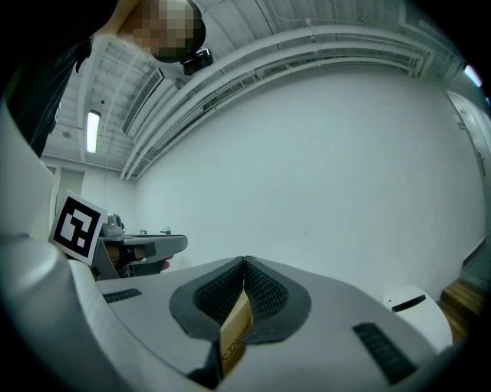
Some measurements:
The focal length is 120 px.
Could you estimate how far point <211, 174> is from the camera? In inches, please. 46.7 inches.
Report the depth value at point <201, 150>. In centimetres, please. 134.0 centimetres.
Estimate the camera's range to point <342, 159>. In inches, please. 26.4 inches.
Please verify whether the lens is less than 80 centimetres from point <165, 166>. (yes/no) No.
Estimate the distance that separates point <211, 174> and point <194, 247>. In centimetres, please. 82.5 centimetres.
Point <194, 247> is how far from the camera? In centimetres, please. 113.7 centimetres.
